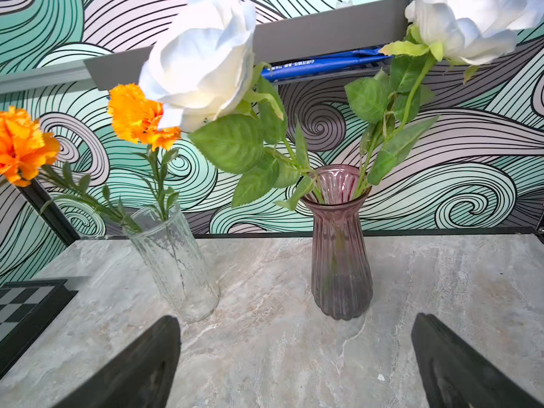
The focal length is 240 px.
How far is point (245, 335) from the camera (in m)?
0.39
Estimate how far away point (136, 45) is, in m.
0.44
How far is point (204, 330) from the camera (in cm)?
40.7
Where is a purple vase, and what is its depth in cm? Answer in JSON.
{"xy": [341, 272], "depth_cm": 34.4}
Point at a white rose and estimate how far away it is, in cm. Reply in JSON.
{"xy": [197, 68], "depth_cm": 13.7}
